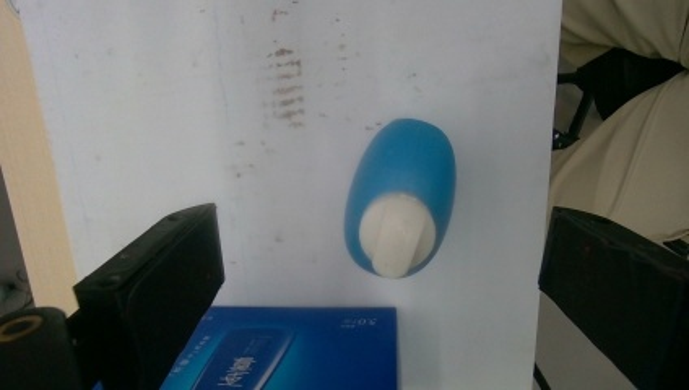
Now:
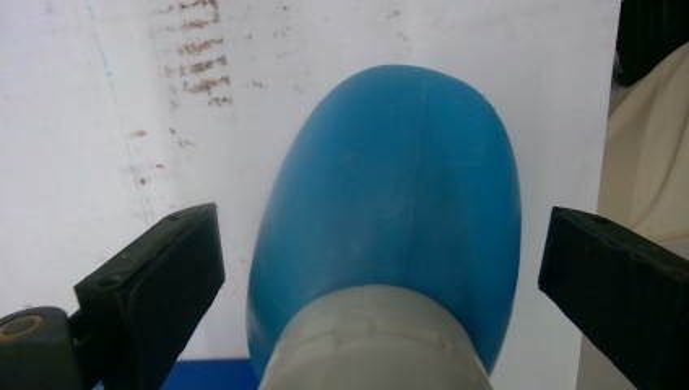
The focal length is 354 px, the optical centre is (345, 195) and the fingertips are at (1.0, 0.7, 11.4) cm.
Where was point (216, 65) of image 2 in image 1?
[296, 102]
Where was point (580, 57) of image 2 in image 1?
[532, 107]
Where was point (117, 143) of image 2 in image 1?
[225, 149]
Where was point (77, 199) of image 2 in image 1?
[192, 185]
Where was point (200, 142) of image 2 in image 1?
[280, 150]
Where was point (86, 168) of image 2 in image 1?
[202, 164]
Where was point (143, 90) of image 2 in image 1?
[247, 115]
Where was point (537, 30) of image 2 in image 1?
[503, 88]
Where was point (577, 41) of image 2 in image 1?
[529, 97]
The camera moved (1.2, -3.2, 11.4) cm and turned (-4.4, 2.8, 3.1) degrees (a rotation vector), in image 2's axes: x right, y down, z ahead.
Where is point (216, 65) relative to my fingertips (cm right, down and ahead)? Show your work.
Match in image 1: (296, 102)
Lens distortion: small
With the camera's turn undone = (296, 102) rotated by (4.4, -2.8, -3.1) degrees = (271, 75)
Disparity in x = 271 − 216 = 55 px
Pixels from centre = 271 − 345 = -74 px
Depth = (focal length × move right − pixels from centre × move ahead) ÷ disparity = (354 × 1.2 − (-74) × 11.4) ÷ 55 = (424.8 − (-843.6)) ÷ 55 = 1268.4 ÷ 55 = 23.1 cm
Right of the camera = (x − centre x) × depth ÷ focal length = (216 − 345) × 23.1 ÷ 354 = -8.4 cm
Down from the camera = (y − centre y) × depth ÷ focal length = (65 − 195) × 23.1 ÷ 354 = -8.5 cm
From the fingertips = (right, down, depth) − fingertips = (-8.4, -8.5, 23.1) − (1.0, 0.7, 11.4) = (-9.4, -9.2, 11.7) cm
Between the fingers? no
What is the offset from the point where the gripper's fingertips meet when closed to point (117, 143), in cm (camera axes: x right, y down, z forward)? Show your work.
Match in image 1: (225, 149)
Lens distortion: small
With the camera's turn undone = (225, 149) rotated by (4.4, -2.8, -3.1) degrees = (201, 127)
Disparity in x = 201 − 117 = 84 px
Pixels from centre = 201 − 345 = -144 px
Depth = (focal length × move right − pixels from centre × move ahead) ÷ disparity = (354 × 1.2 − (-144) × 11.4) ÷ 84 = (424.8 − (-1641.6)) ÷ 84 = 2066.4 ÷ 84 = 24.6 cm
Right of the camera = (x − centre x) × depth ÷ focal length = (117 − 345) × 24.6 ÷ 354 = -15.8 cm
Down from the camera = (y − centre y) × depth ÷ focal length = (143 − 195) × 24.6 ÷ 354 = -3.6 cm
From the fingertips = (right, down, depth) − fingertips = (-15.8, -3.6, 24.6) − (1.0, 0.7, 11.4) = (-16.8, -4.3, 13.2) cm
Between the fingers? no
